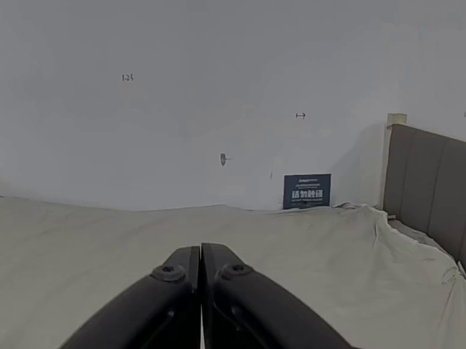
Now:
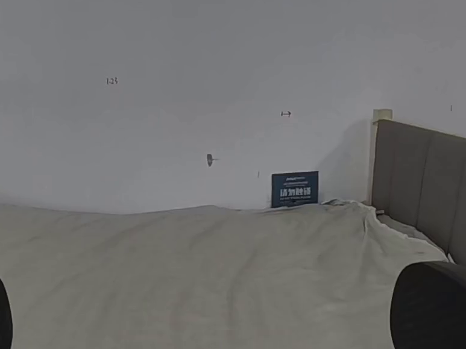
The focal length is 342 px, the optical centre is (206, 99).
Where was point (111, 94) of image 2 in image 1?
[126, 91]
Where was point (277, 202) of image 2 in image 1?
[289, 204]
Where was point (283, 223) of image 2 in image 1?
[294, 225]
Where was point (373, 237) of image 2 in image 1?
[384, 242]
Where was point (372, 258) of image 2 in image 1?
[382, 263]
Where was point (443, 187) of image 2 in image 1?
[455, 194]
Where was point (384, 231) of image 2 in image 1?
[395, 236]
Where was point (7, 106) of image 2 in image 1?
[22, 100]
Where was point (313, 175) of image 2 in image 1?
[326, 178]
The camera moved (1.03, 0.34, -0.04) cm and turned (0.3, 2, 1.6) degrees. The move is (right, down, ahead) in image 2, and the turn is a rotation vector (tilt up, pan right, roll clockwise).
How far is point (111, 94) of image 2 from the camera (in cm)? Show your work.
Same point in image 1: (126, 91)
Lens distortion: small
Corrected for the turn = (126, 91) rotated by (-0.3, -2, -1.6) degrees = (113, 95)
Disparity in x = 113 - 111 = 2 px, too small to triangulate
Estimated depth ~ 116.9 cm
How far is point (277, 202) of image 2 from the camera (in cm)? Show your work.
Same point in image 1: (289, 204)
Lens distortion: small
Corrected for the turn = (289, 204) rotated by (-0.3, -2, -1.6) degrees = (279, 203)
Disparity in x = 279 - 277 = 2 px, too small to triangulate
Estimated depth ~ 119.3 cm
